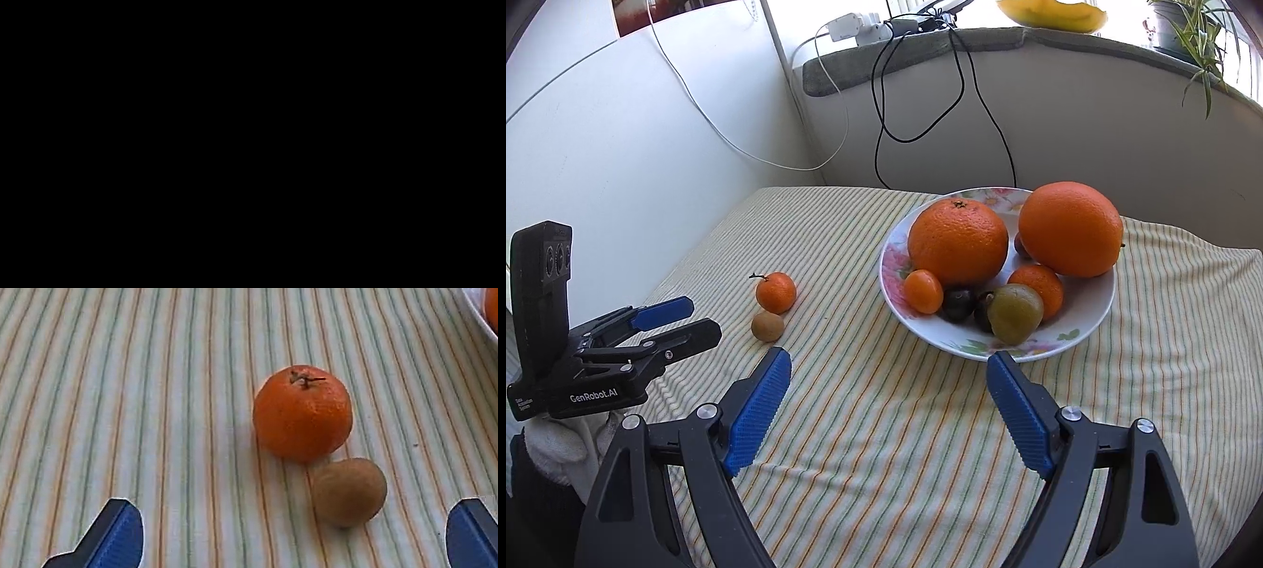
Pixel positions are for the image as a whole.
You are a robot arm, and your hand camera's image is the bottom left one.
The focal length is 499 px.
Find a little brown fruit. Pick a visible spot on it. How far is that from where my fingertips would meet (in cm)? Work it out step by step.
Where the fingertips would meet: pixel (294, 504), depth ≈ 13.1 cm
Little brown fruit: pixel (348, 492), depth ≈ 16.6 cm
Forward = object depth - fingertip depth = 16.6 - 13.1 = 3.5 cm
Right of the fingertips ≈ 1.8 cm
Down from the fingertips ≈ 0.6 cm
Distance = √(forward² + right² + down²) = √(3.5² + 1.8² + 0.6²) = 4.0 cm
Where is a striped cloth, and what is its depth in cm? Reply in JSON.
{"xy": [21, 363], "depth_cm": 19.0}
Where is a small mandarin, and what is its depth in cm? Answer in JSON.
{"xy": [302, 414], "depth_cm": 17.6}
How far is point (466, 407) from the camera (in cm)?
23.8
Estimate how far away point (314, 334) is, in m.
0.247
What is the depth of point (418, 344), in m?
0.264
